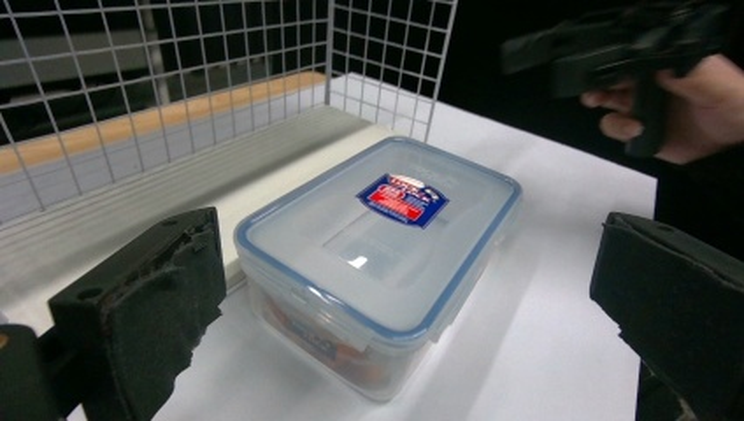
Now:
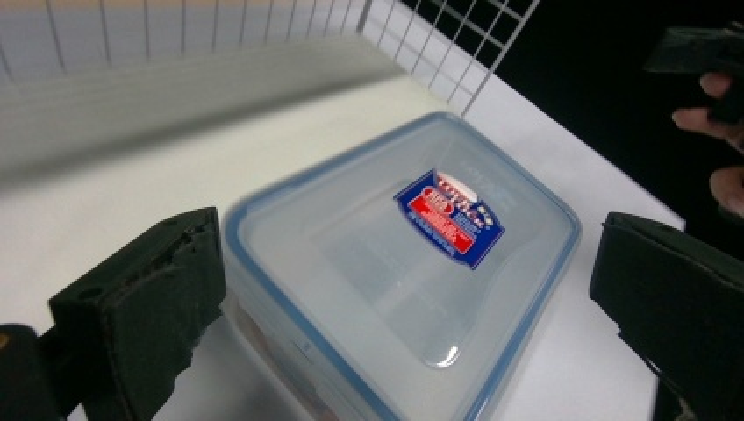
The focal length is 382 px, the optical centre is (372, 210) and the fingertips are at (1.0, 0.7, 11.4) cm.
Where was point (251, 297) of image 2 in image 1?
[260, 270]
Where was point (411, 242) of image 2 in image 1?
[373, 220]
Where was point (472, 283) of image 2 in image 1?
[424, 237]
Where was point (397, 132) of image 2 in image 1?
[356, 157]
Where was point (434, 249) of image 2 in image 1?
[391, 221]
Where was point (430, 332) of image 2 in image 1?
[394, 270]
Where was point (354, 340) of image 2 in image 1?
[336, 282]
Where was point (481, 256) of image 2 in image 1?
[430, 220]
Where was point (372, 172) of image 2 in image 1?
[339, 184]
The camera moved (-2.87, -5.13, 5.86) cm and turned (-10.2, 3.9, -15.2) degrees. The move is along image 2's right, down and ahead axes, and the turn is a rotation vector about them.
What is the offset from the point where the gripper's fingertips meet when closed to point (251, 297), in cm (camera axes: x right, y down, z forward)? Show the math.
Same point in image 1: (260, 270)
Lens distortion: small
Without the rotation = (260, 270) rotated by (10.2, -3.9, 15.2) degrees = (229, 167)
Disparity in y = 167 - 297 = -130 px
Pixels from centre = 167 - 210 = -43 px
Depth = (focal length · move down - pixels from centre · move ahead) / disparity = (382 · (-5.13) - (-43) · 5.86) / (-130) = (-1959.66 - (-251.98)) / (-130) = -1707.68 / (-130) = 13.1 cm
Right of the camera = (x - centre x) · depth / focal length = (251 - 372) · 13.1 / 382 = -4.1 cm
Down from the camera = (y - centre y) · depth / focal length = (297 - 210) · 13.1 / 382 = 3.0 cm
Offset = (right, down, depth) - fingertips = (-4.1, 3.0, 13.1) - (1.0, 0.7, 11.4) = (-5.1, 2.3, 1.7) cm
Would the fingertips close on that exact spot? no
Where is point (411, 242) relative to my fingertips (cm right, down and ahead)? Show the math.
Same point in image 1: (373, 220)
Lens distortion: small
Without the rotation = (373, 220) rotated by (10.2, -3.9, 15.2) degrees = (353, 149)
Disparity in y = 149 - 242 = -93 px
Pixels from centre = 149 - 210 = -61 px
Depth = (focal length · move down - pixels from centre · move ahead) / disparity = (382 · (-5.13) - (-61) · 5.86) / (-93) = (-1959.66 - (-357.46)) / (-93) = -1602.2 / (-93) = 17.2 cm
Right of the camera = (x - centre x) · depth / focal length = (411 - 372) · 17.2 / 382 = 1.8 cm
Down from the camera = (y - centre y) · depth / focal length = (242 - 210) · 17.2 / 382 = 1.4 cm
Offset = (right, down, depth) - fingertips = (1.8, 1.4, 17.2) - (1.0, 0.7, 11.4) = (0.8, 0.7, 5.8) cm
Would the fingertips close on that exact spot? no
